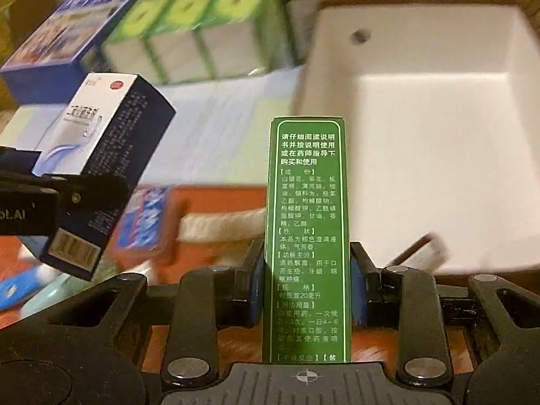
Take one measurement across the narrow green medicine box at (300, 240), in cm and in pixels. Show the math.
Actual size ≈ 2.7 cm
Edges: (264, 240), (349, 240)
Apparent size = 349 - 264 = 85 px
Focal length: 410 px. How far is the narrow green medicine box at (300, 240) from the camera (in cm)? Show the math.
Depth = focal length × actual size / apparent size = 410 × 2.7 / 85 = 13.0 cm
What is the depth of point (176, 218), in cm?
41.4
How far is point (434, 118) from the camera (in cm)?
46.1
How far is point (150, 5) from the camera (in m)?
0.601
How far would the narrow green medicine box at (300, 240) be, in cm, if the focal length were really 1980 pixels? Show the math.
Depth = focal length × actual size / apparent size = 1980 × 2.7 / 85 = 62.9 cm
